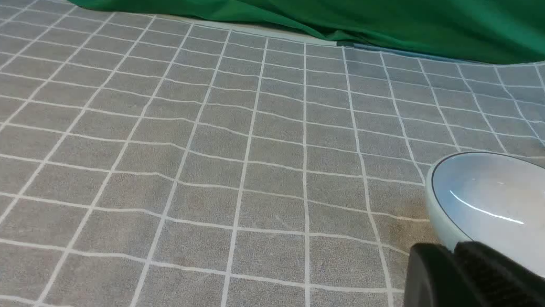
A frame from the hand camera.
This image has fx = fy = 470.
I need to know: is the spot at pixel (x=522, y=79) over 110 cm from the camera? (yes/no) No
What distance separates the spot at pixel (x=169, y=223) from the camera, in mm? 306 mm
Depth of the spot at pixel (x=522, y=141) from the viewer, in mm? 473 mm
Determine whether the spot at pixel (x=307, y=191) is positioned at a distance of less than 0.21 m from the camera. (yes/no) No
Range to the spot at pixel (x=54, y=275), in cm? 26.0 cm
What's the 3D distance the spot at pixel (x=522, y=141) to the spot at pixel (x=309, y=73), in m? 0.225 m
